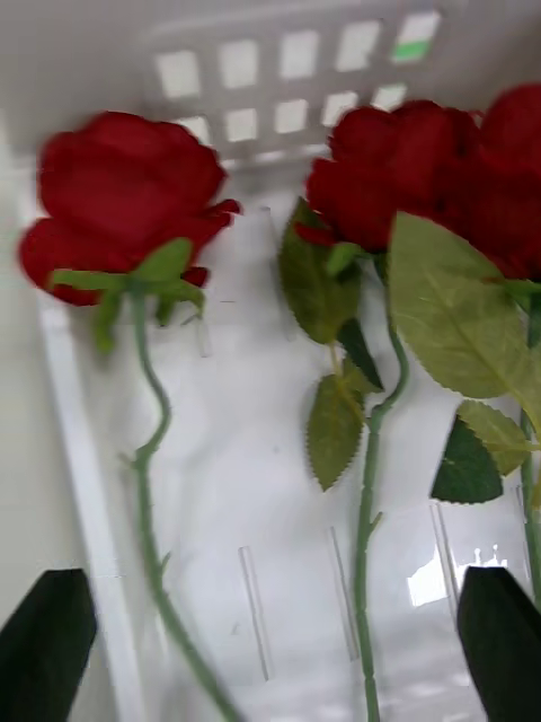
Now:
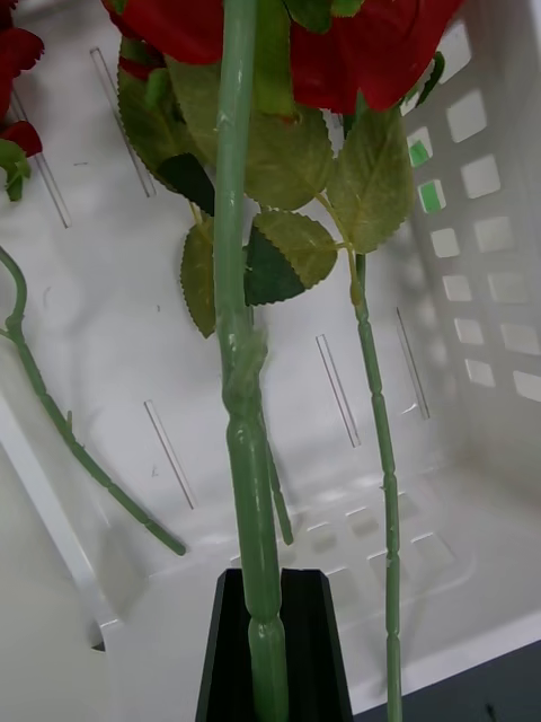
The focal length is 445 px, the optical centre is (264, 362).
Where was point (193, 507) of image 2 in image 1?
[268, 677]
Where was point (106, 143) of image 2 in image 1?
[259, 288]
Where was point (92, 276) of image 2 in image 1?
[218, 410]
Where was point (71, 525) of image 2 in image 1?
[143, 688]
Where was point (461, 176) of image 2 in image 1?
out of view
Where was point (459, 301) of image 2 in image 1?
out of view
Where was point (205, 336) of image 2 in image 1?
[323, 489]
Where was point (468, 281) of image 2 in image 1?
out of view
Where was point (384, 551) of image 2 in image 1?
out of view
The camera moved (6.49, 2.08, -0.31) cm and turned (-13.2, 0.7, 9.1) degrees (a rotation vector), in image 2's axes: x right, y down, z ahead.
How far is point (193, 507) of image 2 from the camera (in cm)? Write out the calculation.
Same point in image 1: (268, 677)
Lens distortion: small
Corrected for the turn = (268, 677) rotated by (13.2, -0.7, -9.1) degrees = (299, 539)
Disparity in x = 299 − 193 = 106 px
Pixels from centre = 299 − 264 = 35 px
Depth = (focal length × move right − pixels from centre × move ahead) ÷ disparity = (445 × 6.49 − 35 × (-0.31)) ÷ 106 = (2888.05 − (-10.85)) ÷ 106 = 2898.9 ÷ 106 = 27.3 cm
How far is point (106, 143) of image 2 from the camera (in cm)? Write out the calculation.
Same point in image 1: (259, 288)
Lens distortion: small
Corrected for the turn = (259, 288) rotated by (13.2, -0.7, -9.1) degrees = (232, 179)
Disparity in x = 232 − 106 = 126 px
Pixels from centre = 232 − 264 = -32 px
Depth = (focal length × move right − pixels from centre × move ahead) ÷ disparity = (445 × 6.49 − (-32) × (-0.31)) ÷ 126 = (2888.05 − 9.92) ÷ 126 = 2878.13 ÷ 126 = 22.8 cm
